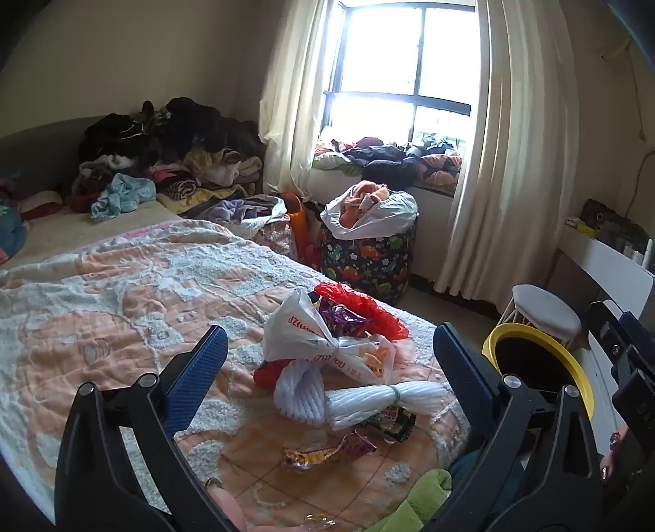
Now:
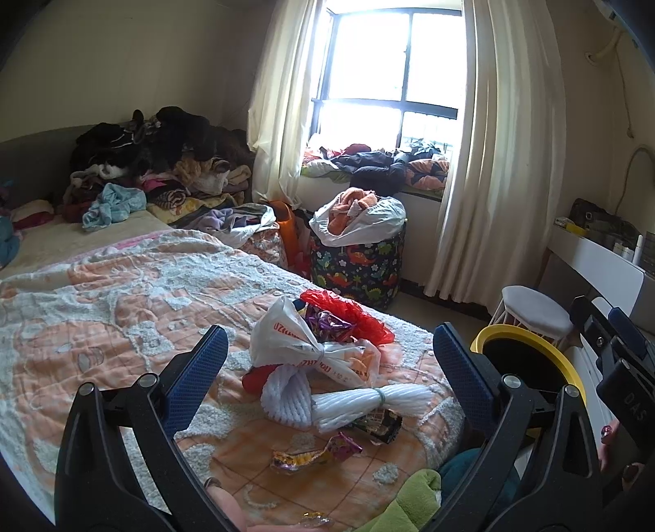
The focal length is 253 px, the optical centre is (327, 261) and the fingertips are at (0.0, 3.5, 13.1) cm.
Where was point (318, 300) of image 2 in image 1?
[333, 294]
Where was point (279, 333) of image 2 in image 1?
[294, 326]
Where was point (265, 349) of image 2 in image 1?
[279, 343]
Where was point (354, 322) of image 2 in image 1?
[369, 316]
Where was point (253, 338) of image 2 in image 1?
[266, 332]
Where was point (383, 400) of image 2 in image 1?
[398, 397]
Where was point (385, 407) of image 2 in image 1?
[399, 405]
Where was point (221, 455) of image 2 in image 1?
[230, 452]
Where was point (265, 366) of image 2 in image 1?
[277, 361]
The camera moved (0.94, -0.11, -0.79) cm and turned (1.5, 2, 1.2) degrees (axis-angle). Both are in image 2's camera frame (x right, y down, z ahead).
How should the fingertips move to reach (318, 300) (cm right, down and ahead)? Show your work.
In image 1: (333, 294)
Lens distortion: small
Corrected for the turn = (333, 294) rotated by (-1.5, -2, -1.2) degrees = (325, 301)
Parallax in x = 325 - 318 = 7 px, too small to triangulate
Estimated depth: about 36.0 cm
Right of the camera: about -1.2 cm
Down from the camera: about 5.7 cm
From the fingertips = (right, down, depth) - fingertips = (-1.2, 5.7, 36.0) - (0.0, 3.5, 13.1) = (-1.2, 2.2, 22.9) cm
Between the fingers? no
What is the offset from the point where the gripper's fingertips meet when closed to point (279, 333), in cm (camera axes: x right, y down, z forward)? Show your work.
In image 1: (294, 326)
Lens distortion: small
Corrected for the turn = (294, 326) rotated by (-1.5, -2, -1.2) degrees = (286, 334)
Parallax in x = 286 - 279 = 7 px, too small to triangulate
Estimated depth: about 24.8 cm
Right of the camera: about -4.8 cm
Down from the camera: about 7.4 cm
From the fingertips = (right, down, depth) - fingertips = (-4.8, 7.4, 24.8) - (0.0, 3.5, 13.1) = (-4.8, 3.9, 11.7) cm
Between the fingers? no
